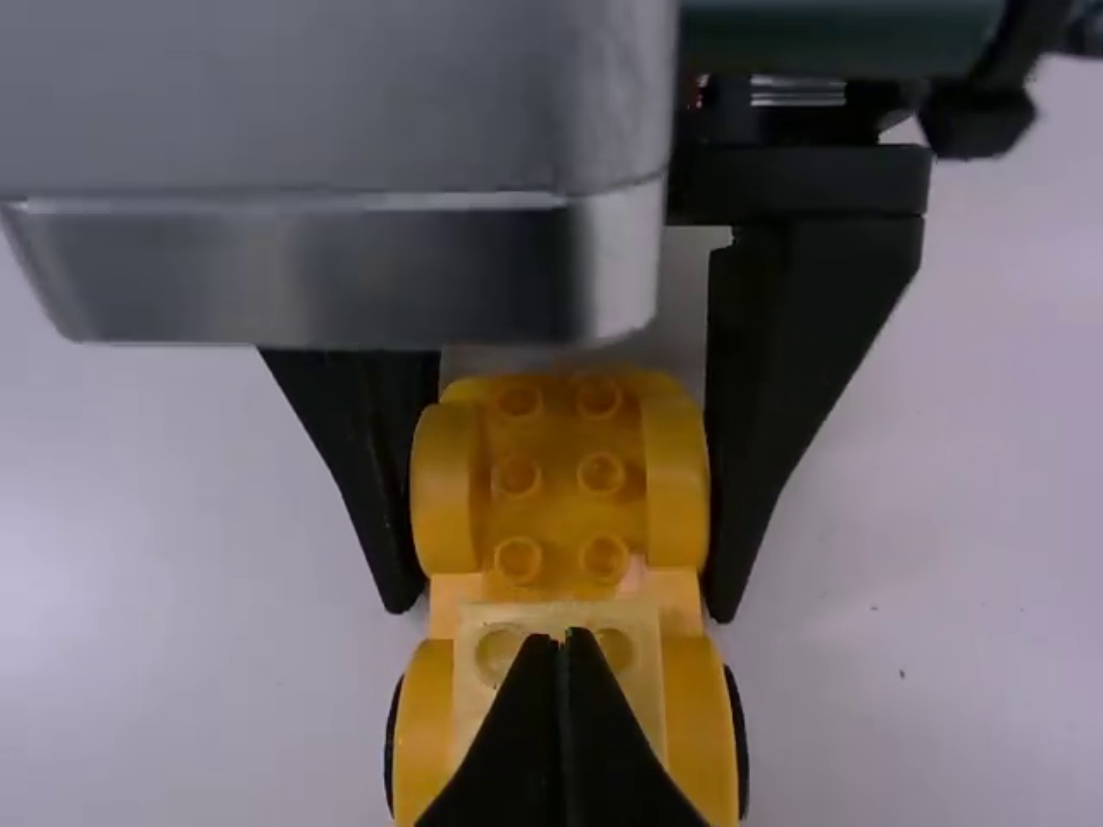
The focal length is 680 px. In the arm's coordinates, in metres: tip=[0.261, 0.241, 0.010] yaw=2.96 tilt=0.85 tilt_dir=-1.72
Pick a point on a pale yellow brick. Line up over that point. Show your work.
Pale yellow brick: pixel (640, 664)
Where the gripper would land: (570, 680)
Gap right in the image ≈ 0.012 m
Gap up in the image ≈ 0.000 m
Image right, in the arm's axes = (cos(yaw), sin(yaw)) = (cos(2.96), sin(2.96)) = (-0.984, 0.181)
Image up, in the arm's axes = (-sin(yaw), cos(yaw)) = (-0.181, -0.984)
Move = gap right * image right + gap up * image up = 0.012 * (-0.984, 0.181) + 0.000 * (-0.181, -0.984) = (-0.012, 0.002) m
Target = tip + move = (0.261, 0.241) + (-0.012, 0.002) = (0.249, 0.243) m
Length of the move = sqrt((-0.012)^2 + 0.002^2) = 0.012 m
Already lined up (within 0.02 m)? 0.012 < 0.02, so yes
